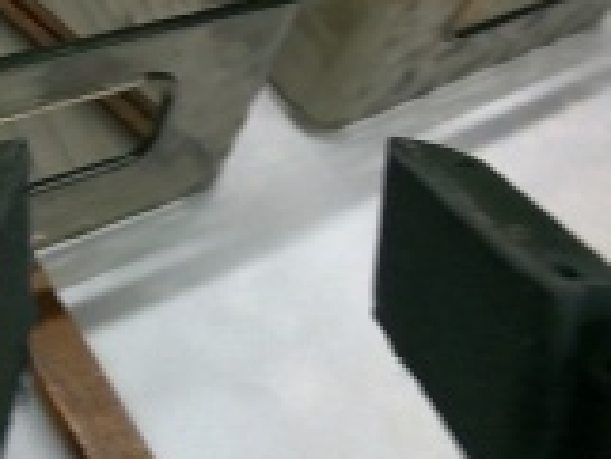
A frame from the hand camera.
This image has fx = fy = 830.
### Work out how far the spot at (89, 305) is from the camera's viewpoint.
20.0 cm

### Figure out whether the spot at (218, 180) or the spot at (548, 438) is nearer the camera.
the spot at (548, 438)

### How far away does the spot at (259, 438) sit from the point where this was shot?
19.8 cm

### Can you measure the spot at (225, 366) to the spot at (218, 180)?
5.7 cm

